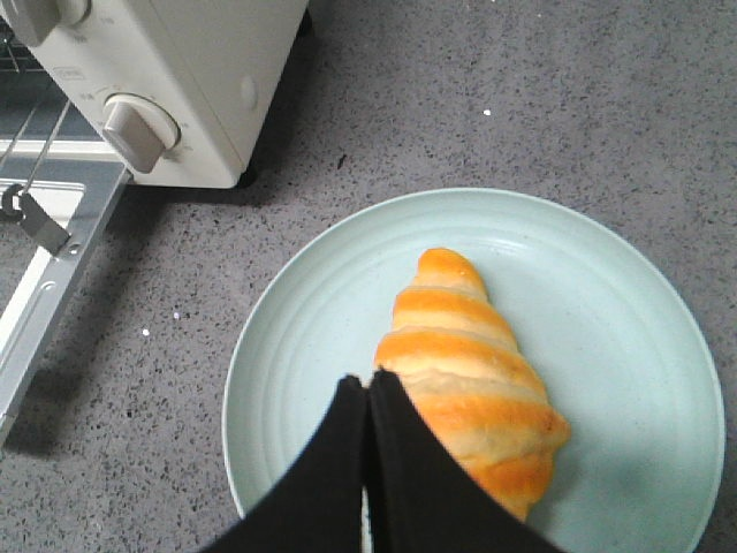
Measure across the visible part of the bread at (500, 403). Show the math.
Physical size ≈ 9.3 cm
Edge pixels: (402, 290), (554, 466)
Apparent size = sqrt((554 - 402)^2 + (466 - 290)^2) = 233 px
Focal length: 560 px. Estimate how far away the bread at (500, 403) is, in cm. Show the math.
Distance = focal length * physical size / apparent size = 560 * 9.3 / 233 = 22.4 cm
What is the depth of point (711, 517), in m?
0.211
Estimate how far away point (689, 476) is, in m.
0.209
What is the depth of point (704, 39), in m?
0.342
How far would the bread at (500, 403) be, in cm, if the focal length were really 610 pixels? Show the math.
Distance = focal length * physical size / apparent size = 610 * 9.3 / 233 = 24.3 cm
